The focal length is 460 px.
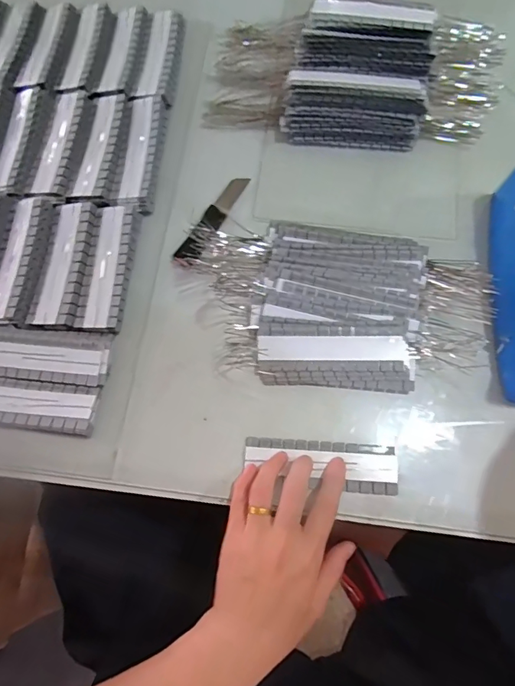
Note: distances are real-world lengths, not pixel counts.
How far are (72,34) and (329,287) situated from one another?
0.44m

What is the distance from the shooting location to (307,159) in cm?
48.1

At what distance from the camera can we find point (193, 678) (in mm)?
303

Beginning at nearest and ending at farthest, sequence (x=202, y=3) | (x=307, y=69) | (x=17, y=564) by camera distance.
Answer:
(x=307, y=69)
(x=202, y=3)
(x=17, y=564)

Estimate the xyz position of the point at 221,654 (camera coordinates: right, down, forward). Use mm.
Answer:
(-24, 210, 308)

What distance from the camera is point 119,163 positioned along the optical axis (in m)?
0.47

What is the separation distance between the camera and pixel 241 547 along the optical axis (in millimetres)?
333

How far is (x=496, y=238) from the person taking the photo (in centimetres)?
42.3

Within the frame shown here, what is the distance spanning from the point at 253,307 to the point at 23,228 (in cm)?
23.9

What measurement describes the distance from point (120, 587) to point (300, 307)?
1.191 ft

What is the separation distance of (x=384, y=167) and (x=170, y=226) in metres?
0.23

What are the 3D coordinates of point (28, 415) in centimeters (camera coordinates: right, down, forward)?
(-19.2, 6.1, 38.4)

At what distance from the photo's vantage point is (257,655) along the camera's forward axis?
313 millimetres

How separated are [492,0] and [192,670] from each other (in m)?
0.73

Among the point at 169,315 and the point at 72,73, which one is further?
the point at 72,73

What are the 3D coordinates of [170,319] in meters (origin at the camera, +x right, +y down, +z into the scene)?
(-0.081, -0.022, 0.429)

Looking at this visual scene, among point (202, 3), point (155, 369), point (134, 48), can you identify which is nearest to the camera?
point (155, 369)

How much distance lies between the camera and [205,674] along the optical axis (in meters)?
0.30

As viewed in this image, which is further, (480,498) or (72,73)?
(72,73)

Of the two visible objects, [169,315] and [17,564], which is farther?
[17,564]

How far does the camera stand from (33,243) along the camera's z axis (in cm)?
44.0

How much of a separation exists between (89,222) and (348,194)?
0.848ft

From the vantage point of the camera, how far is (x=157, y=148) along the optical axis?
0.48 m
